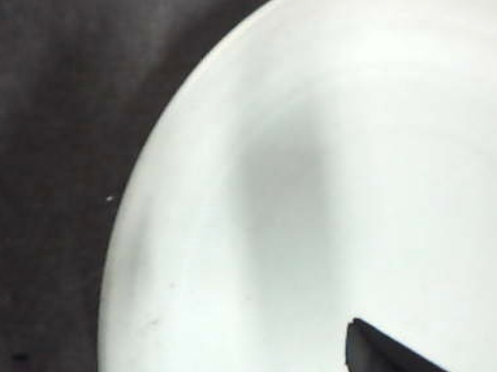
Is the gripper going to be short of the white plate located at (x=354, y=210) even after moving 1 inch in the direction it points? Yes or no?
Yes

With respect to the gripper, is the white plate located at (x=354, y=210) located on the left or on the right?
right

